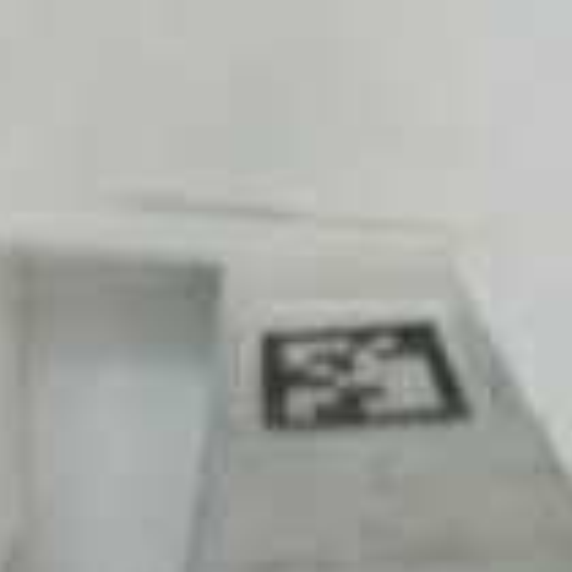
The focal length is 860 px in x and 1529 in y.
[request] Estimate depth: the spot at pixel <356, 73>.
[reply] 11.9 centimeters
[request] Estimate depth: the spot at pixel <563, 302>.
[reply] 12.3 centimeters
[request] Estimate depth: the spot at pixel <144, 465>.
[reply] 15.2 centimeters
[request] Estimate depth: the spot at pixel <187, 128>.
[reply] 11.9 centimeters
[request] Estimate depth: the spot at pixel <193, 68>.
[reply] 11.8 centimeters
